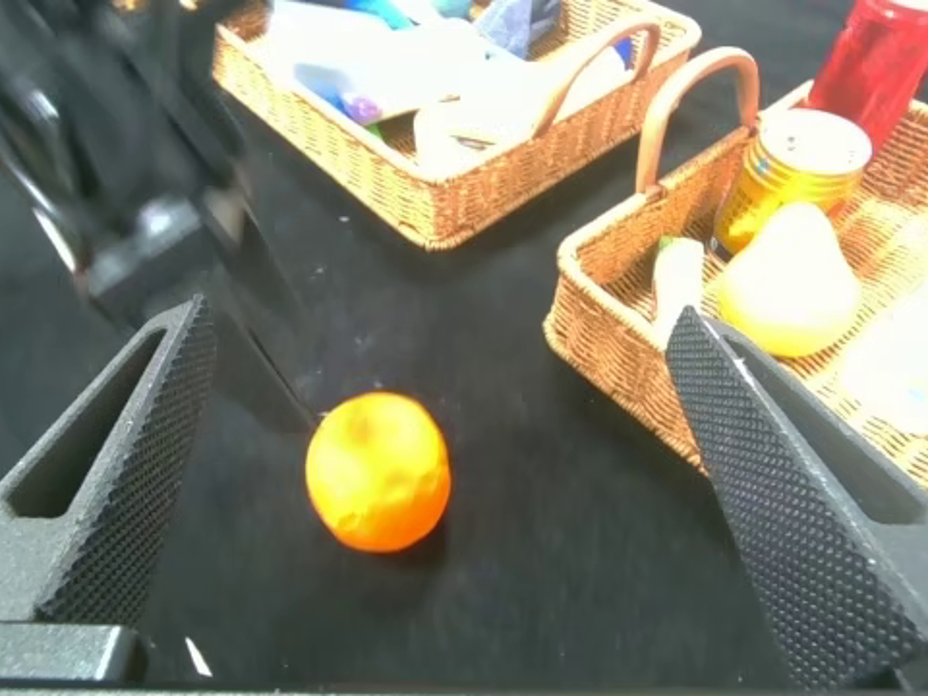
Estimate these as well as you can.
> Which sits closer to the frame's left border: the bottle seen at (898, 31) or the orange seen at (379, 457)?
the orange
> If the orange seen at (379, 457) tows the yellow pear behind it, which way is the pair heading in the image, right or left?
left
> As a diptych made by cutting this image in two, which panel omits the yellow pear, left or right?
left
